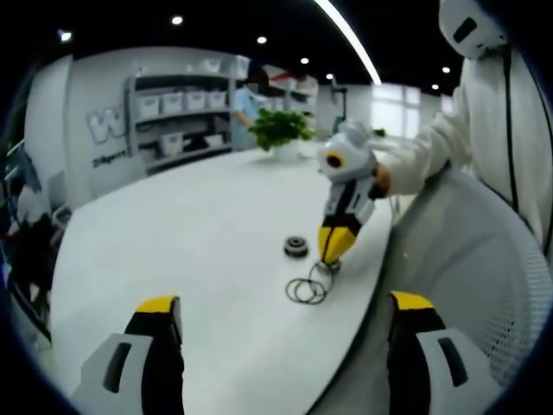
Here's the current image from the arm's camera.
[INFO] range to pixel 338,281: 26 cm
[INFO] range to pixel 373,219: 42 cm
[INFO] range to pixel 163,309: 8 cm
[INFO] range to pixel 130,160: 90 cm
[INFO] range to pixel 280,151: 96 cm
